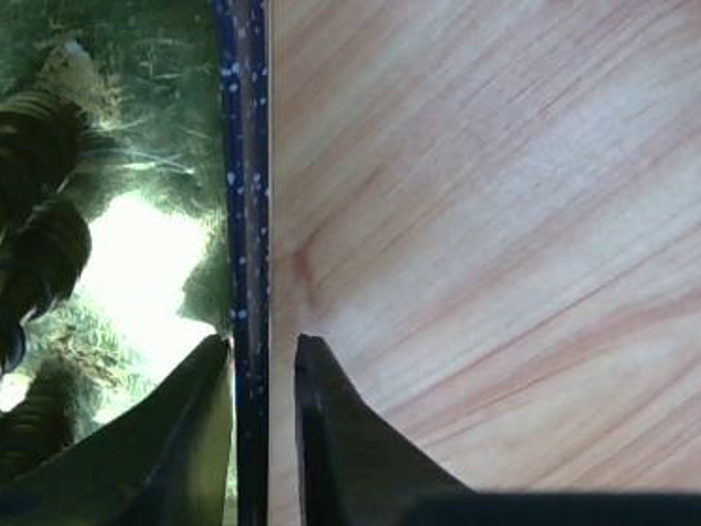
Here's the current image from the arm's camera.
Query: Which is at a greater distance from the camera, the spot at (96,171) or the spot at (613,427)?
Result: the spot at (613,427)
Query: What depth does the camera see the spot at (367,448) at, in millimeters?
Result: 93 mm
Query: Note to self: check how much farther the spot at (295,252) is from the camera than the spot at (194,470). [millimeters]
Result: 60 mm
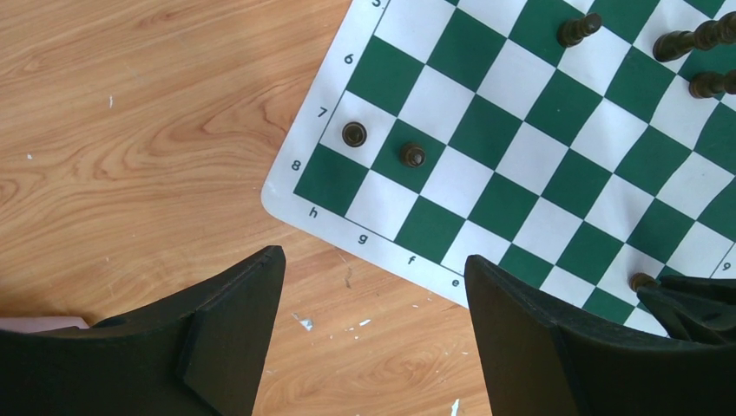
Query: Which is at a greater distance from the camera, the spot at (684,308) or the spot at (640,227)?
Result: the spot at (640,227)
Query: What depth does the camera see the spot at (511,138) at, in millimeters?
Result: 246 mm
